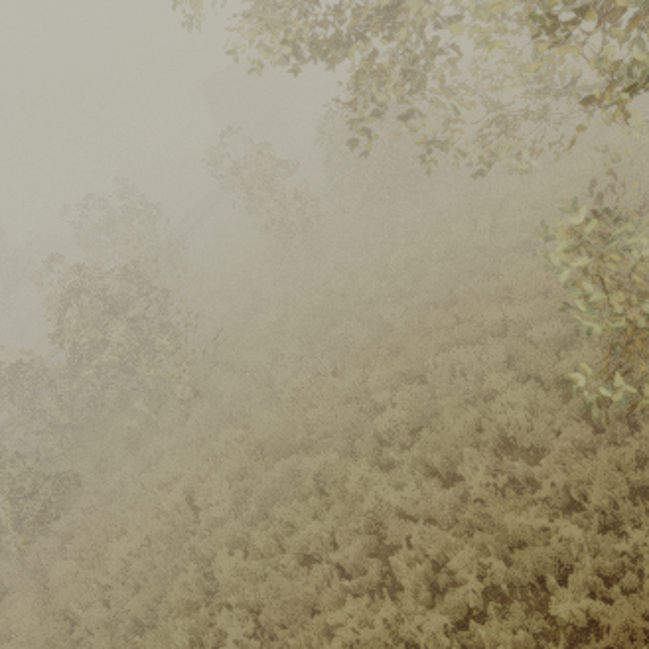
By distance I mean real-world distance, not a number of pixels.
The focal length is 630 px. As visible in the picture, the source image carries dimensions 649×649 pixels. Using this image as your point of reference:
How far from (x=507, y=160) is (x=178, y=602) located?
1442 cm

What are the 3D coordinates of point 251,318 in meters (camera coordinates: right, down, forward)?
(-1.95, -0.14, 18.75)

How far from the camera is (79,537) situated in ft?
41.0

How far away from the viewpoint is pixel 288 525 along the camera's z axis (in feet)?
32.9

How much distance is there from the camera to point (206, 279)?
2293 cm

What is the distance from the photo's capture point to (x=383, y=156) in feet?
66.1

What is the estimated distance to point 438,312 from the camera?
12.4 metres

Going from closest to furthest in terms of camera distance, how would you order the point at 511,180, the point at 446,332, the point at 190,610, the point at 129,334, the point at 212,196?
1. the point at 190,610
2. the point at 446,332
3. the point at 129,334
4. the point at 511,180
5. the point at 212,196

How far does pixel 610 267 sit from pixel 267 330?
11611mm

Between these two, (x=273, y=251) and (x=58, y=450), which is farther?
(x=273, y=251)

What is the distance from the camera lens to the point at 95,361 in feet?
48.6

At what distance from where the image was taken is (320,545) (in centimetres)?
907

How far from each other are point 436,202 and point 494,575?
12916mm

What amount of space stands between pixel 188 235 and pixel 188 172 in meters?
25.4

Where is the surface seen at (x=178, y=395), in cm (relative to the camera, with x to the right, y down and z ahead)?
(-324, 167, 1528)

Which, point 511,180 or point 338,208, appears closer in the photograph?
point 511,180

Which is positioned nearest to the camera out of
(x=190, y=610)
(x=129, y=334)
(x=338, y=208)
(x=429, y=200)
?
(x=190, y=610)

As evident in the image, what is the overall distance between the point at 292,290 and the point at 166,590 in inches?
404

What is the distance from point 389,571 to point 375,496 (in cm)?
140

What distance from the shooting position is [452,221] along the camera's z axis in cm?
1665

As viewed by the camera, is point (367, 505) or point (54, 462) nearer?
point (367, 505)

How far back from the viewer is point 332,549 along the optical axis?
29.6 ft

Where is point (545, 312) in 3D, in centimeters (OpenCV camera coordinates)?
(392, -21, 1066)
